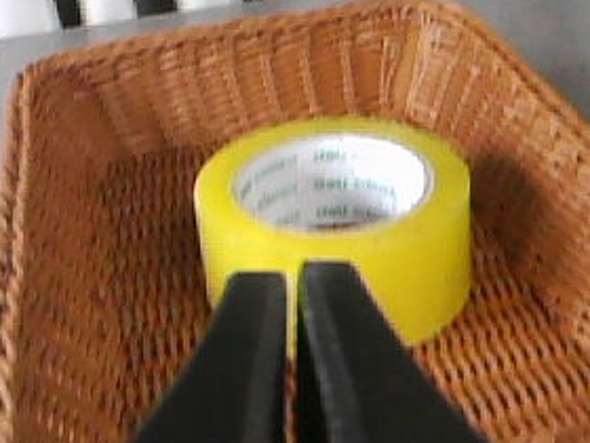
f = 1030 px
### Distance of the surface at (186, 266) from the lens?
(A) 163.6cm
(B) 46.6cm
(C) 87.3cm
B

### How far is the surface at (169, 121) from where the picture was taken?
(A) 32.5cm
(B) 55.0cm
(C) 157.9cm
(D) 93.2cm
B

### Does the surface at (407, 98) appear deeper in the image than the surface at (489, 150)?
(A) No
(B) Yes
B

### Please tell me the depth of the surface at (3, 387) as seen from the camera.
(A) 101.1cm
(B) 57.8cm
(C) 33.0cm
C

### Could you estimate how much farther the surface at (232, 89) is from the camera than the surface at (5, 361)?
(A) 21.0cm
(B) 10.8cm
A

